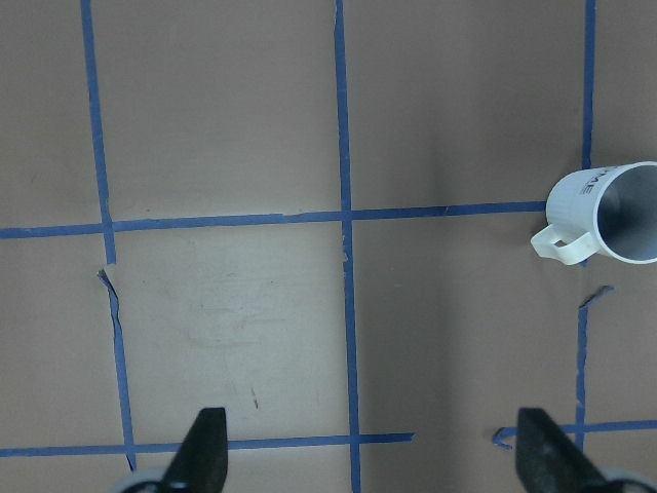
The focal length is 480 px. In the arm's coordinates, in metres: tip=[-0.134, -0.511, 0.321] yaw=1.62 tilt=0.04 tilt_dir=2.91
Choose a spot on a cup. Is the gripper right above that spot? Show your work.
Cup: pixel (607, 211)
Spot straight below the gripper: (342, 280)
Offset right in the picture ≈ 0.265 m
Offset up in the picture ≈ 0.065 m
Picture right, in the arm's axes = (cos(yaw), sin(yaw)) = (cos(1.62), sin(1.62)) = (-0.049, 0.999)
Picture up, in the arm's axes = (-sin(yaw), cos(yaw)) = (-0.999, -0.049)
Move = offset right × picture right + offset up × picture up = 0.265 × (-0.049, 0.999) + 0.065 × (-0.999, -0.049) = (-0.078, 0.262) m
Target = tip + move = (-0.134, -0.511) + (-0.078, 0.262) = (-0.212, -0.249) m
Distance to move = √((-0.078)² + 0.262²) = 0.273 m
Lined up (within 0.02 m)? 0.273 ≥ 0.02, so no
